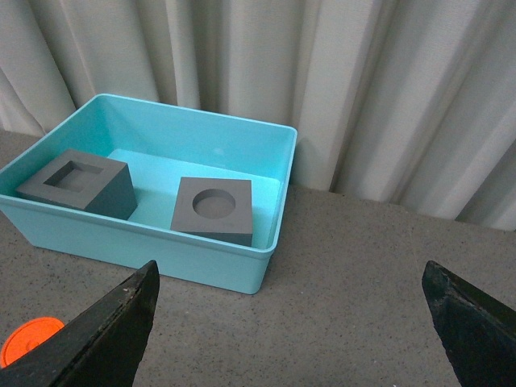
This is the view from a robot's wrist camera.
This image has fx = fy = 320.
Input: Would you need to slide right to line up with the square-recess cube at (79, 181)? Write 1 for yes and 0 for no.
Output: 0
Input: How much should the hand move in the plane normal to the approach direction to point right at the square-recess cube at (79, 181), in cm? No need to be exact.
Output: left by 23 cm; down by 11 cm
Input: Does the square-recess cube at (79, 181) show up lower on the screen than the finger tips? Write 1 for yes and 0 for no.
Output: 0
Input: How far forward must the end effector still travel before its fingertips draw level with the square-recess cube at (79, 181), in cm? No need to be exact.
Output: 28 cm
